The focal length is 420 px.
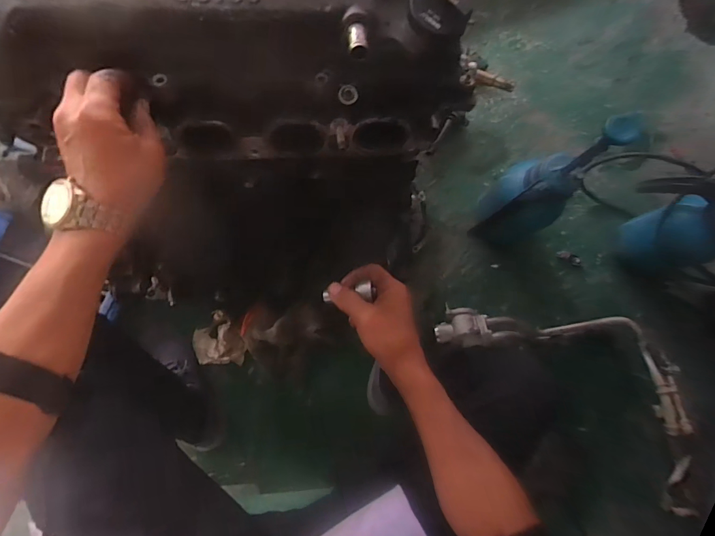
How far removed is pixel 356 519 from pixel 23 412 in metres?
0.32

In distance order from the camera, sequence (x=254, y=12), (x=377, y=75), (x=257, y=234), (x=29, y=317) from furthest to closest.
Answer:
(x=257, y=234), (x=377, y=75), (x=254, y=12), (x=29, y=317)

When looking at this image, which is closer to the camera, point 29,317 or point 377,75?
point 29,317

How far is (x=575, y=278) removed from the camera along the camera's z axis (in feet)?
3.32

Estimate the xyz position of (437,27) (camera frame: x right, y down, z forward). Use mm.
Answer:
(67, -202, 352)

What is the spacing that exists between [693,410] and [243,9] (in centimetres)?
114.7

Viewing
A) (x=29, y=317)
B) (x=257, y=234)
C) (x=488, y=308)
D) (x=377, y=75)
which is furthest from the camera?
(x=488, y=308)

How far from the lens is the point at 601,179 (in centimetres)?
95.8

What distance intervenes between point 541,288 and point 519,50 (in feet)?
1.91

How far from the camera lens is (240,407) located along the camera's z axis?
2.826 ft

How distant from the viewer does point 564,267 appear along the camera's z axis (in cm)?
97.6

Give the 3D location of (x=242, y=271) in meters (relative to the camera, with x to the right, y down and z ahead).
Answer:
(-0.204, 0.006, 0.734)

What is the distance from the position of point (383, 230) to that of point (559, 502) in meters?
0.77

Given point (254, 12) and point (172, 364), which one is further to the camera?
point (172, 364)

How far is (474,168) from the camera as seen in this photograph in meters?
0.98

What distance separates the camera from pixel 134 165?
339 mm

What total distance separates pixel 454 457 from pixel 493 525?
0.06 metres

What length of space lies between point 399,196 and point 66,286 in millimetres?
402

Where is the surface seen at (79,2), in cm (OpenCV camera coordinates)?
(-21.6, -20.6, 32.3)

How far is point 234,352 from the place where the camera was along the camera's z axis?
86.3cm

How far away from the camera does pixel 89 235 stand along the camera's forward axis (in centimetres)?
32.1

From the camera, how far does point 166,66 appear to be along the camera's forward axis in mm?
354
